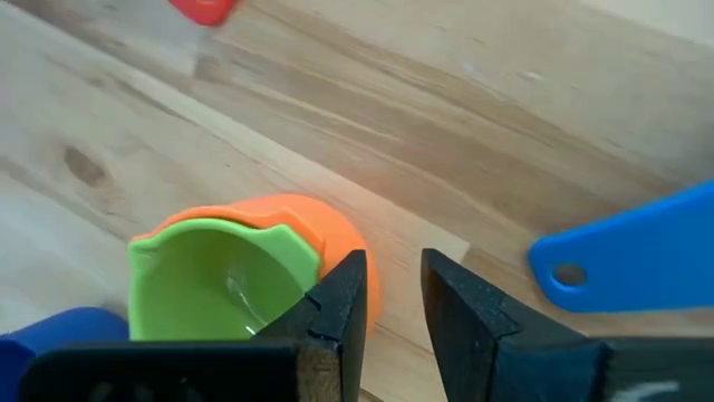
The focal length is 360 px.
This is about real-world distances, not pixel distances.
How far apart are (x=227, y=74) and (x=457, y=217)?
119 mm

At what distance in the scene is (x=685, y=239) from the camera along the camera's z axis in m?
0.103

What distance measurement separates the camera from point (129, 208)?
0.652 feet

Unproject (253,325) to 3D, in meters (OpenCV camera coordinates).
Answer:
(-0.046, 0.052, 0.153)

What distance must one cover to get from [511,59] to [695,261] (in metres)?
0.083

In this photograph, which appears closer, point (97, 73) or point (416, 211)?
point (416, 211)

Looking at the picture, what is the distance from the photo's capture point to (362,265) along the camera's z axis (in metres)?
0.091

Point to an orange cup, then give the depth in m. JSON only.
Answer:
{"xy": [339, 241], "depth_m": 0.132}

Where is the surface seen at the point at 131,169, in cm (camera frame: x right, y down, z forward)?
(-12.5, -1.7, 19.3)

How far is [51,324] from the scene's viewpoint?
7.49 inches

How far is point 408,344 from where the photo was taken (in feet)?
0.530

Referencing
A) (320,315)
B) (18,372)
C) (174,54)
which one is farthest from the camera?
(18,372)

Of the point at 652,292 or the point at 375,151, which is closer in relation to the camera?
the point at 652,292

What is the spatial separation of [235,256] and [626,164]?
0.482ft

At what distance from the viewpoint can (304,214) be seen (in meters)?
0.132

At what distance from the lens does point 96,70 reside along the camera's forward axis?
0.187 meters

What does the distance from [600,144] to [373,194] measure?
8.4 cm

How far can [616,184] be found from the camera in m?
0.123
